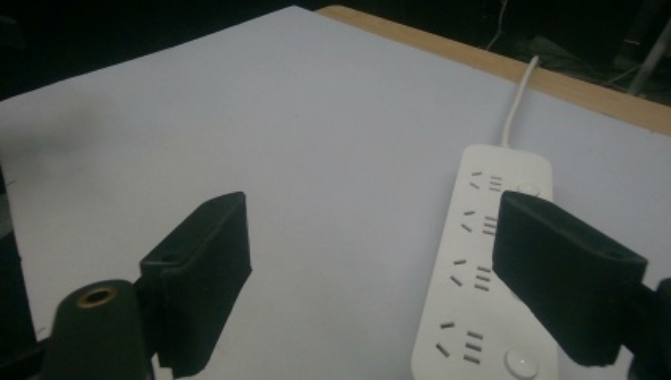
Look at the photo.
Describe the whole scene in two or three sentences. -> Two dark gripper jaws are held open above a pale sheet or board, with a white multi-outlet power strip lying on the right side. Its white cord runs away toward a wooden edge at the back. The background beyond the table is dark, with some thin cables visible at the upper right.
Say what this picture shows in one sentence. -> A white power strip lies on a pale surface, with the two dark jaws of a gripper in the foreground.
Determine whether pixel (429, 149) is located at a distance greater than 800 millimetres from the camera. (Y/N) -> N
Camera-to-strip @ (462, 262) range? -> 207 millimetres
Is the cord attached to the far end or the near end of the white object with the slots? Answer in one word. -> Far
